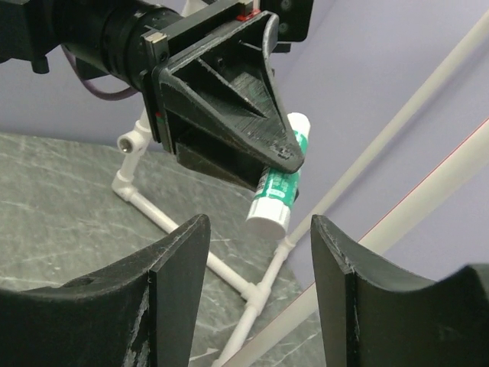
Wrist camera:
### How far left/right must the TCP travel to sit in line with the green glue stick?
Right 0.5 cm

